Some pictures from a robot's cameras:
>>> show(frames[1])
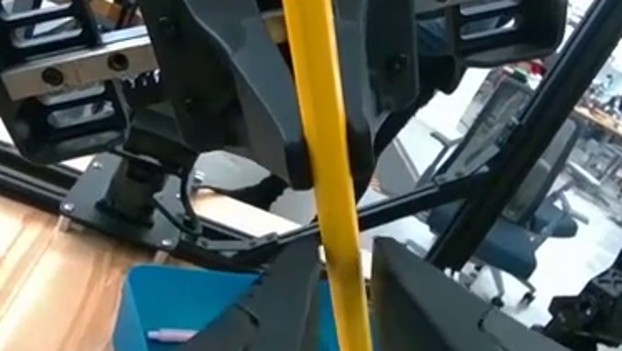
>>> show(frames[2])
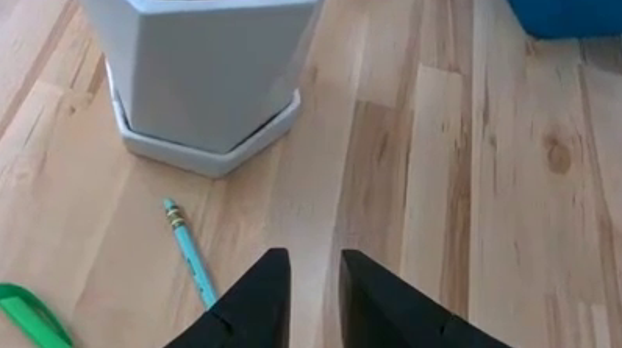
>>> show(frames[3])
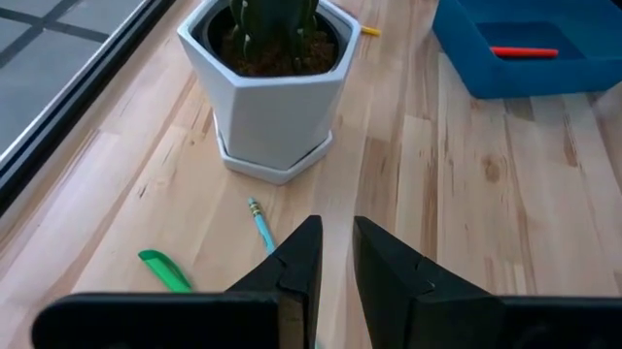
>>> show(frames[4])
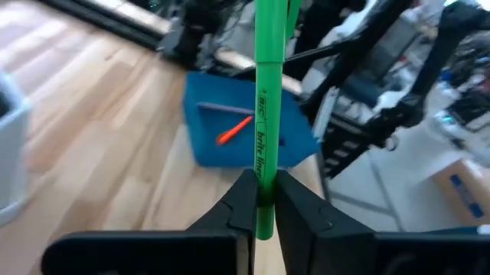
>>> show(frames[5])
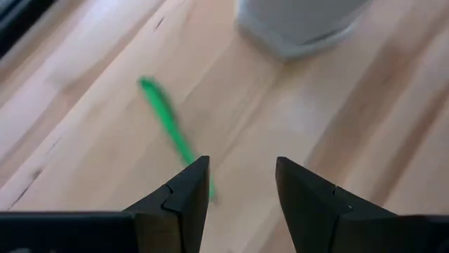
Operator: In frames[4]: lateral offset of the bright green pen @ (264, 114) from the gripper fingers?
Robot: left: 0.3cm
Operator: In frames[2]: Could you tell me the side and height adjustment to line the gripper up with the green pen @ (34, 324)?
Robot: left: 13.7cm / down: 10.3cm
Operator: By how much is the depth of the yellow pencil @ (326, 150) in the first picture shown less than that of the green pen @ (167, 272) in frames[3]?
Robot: 16.1cm
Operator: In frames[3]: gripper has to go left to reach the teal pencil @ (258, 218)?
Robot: yes
